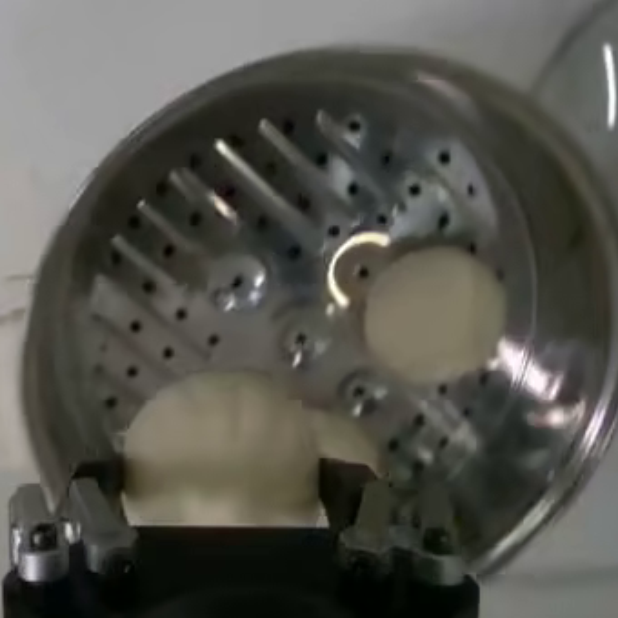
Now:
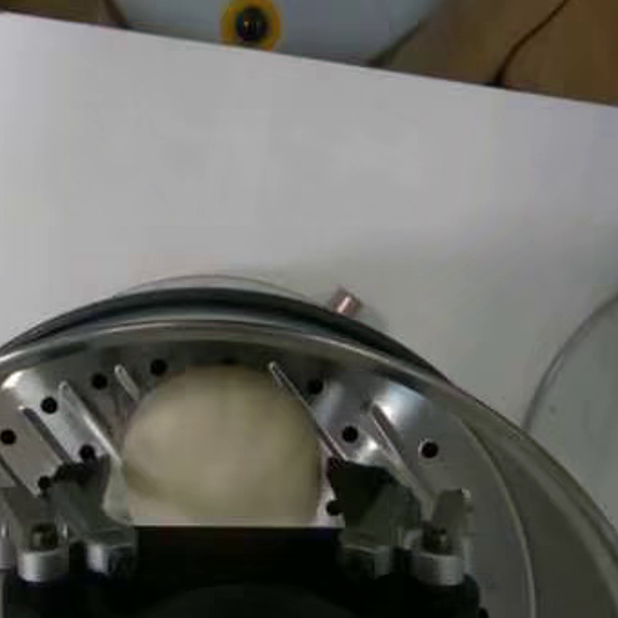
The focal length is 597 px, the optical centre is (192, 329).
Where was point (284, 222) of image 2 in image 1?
[285, 32]
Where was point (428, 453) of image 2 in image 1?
[443, 163]
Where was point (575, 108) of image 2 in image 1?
out of view
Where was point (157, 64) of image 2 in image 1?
out of view
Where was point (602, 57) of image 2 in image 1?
out of view
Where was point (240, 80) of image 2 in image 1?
out of view
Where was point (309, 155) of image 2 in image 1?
out of view
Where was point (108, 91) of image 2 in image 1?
out of view
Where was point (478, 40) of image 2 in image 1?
out of view
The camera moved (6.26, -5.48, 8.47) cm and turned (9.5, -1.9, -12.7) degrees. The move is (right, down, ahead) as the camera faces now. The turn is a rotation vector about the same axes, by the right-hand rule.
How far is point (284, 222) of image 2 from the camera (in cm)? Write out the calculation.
Match in image 1: (285, 32)
Lens distortion: small
Corrected for the turn = (285, 32) rotated by (-9.5, 1.9, 12.7) degrees = (348, 172)
Shift in x = 348 - 284 = 64 px
Pixels from centre = 348 - 192 = 156 px
Depth = (focal length · move right - pixels from centre · move ahead) / shift = (597 · 6.26 - 156 · 8.47) / 64 = (3737.22 - 1321.32) / 64 = 2415.9 / 64 = 37.7 cm
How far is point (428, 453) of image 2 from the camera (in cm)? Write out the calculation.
Match in image 1: (443, 163)
Lens distortion: small
Corrected for the turn = (443, 163) rotated by (-9.5, 1.9, 12.7) degrees = (480, 323)
Shift in y = 323 - 453 = -130 px
Pixels from centre = 323 - 329 = -6 px
Depth = (focal length · move down - pixels from centre · move ahead) / shift = (597 · (-5.48) - (-6) · 8.47) / (-130) = (-3271.56 - (-50.82)) / (-130) = -3220.74 / (-130) = 24.8 cm
